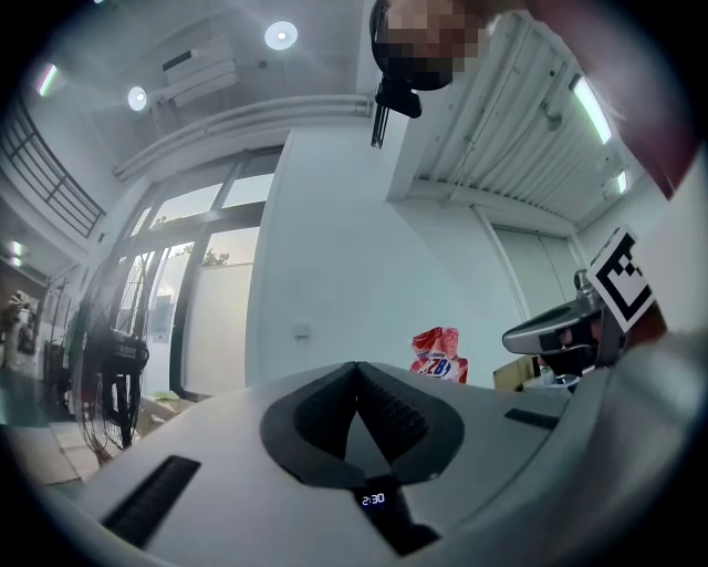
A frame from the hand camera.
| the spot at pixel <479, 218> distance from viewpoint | 1.75 meters. |
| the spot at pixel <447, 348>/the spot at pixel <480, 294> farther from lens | The spot at pixel <480, 294>. |
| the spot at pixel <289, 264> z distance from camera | 1.23 meters. |
